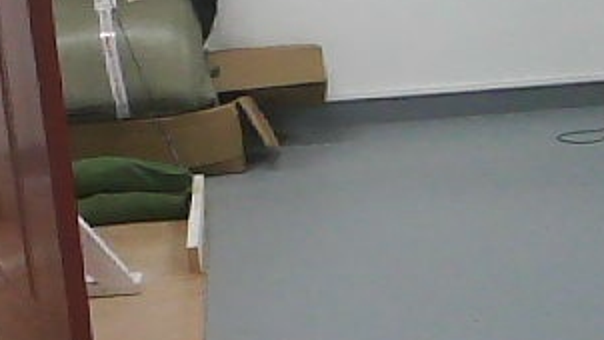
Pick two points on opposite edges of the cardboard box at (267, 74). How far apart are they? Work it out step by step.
True span ≈ 22.8 cm
Endpoints: (266, 46), (269, 106)
Span in pixels = sqrt((269 - 266)^2 + (106 - 46)^2) = 60 px
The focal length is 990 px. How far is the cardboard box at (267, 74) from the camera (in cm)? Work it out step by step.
Depth = focal length * true span / span in pixels = 990 * 22.8 / 60 = 376.2 cm
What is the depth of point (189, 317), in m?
2.381
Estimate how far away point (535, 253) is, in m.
2.628
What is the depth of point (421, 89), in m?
4.014
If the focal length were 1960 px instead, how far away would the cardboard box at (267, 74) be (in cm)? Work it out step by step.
Depth = focal length * true span / span in pixels = 1960 * 22.8 / 60 = 744.8 cm
